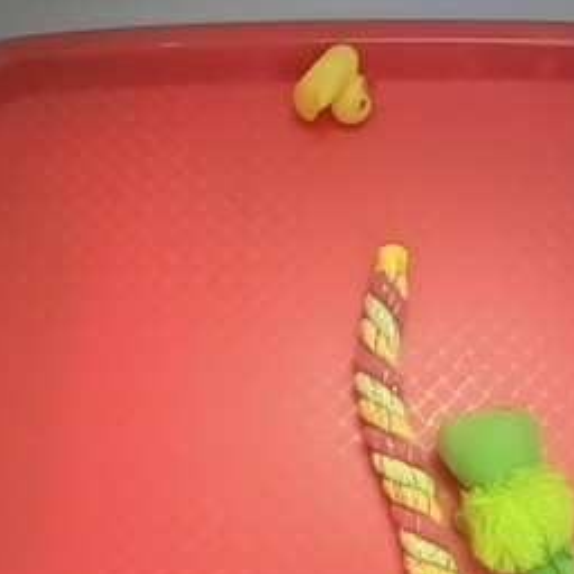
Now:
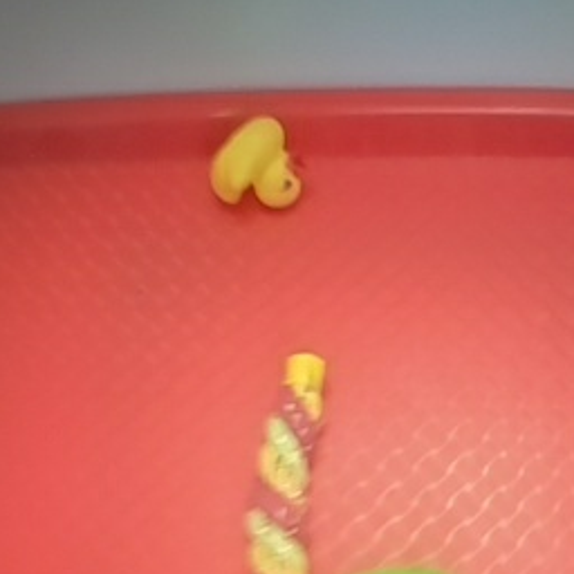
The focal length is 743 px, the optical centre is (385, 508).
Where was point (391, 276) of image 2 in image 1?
[454, 181]
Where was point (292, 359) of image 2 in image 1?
[382, 250]
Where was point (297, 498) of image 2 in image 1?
[395, 363]
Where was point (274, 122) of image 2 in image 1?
[351, 49]
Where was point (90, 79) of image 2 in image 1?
[182, 10]
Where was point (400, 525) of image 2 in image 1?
[476, 384]
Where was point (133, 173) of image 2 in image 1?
[224, 94]
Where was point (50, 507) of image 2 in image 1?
[181, 380]
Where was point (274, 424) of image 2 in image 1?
[372, 303]
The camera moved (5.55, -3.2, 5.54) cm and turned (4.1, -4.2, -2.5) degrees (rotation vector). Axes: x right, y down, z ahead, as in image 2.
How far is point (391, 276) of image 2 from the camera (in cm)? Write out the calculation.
Match in image 1: (454, 181)
Lens distortion: small
Corrected for the turn = (454, 181) rotated by (-4.1, 4.2, 2.5) degrees = (520, 244)
Disparity in x = 520 − 391 = 129 px
Pixels from centre = 520 − 385 = 135 px
Depth = (focal length × move right − pixels from centre × move ahead) / disparity = (743 × 5.55 − 135 × 5.54) / 129 = (4123.65 − 747.9) / 129 = 3375.75 / 129 = 26.2 cm
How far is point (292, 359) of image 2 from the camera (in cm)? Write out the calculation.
Match in image 1: (382, 250)
Lens distortion: small
Corrected for the turn = (382, 250) rotated by (-4.1, 4.2, 2.5) degrees = (446, 309)
Disparity in x = 446 − 292 = 154 px
Pixels from centre = 446 − 385 = 61 px
Depth = (focal length × move right − pixels from centre × move ahead) / disparity = (743 × 5.55 − 61 × 5.54) / 154 = (4123.65 − 337.94) / 154 = 3785.71 / 154 = 24.6 cm
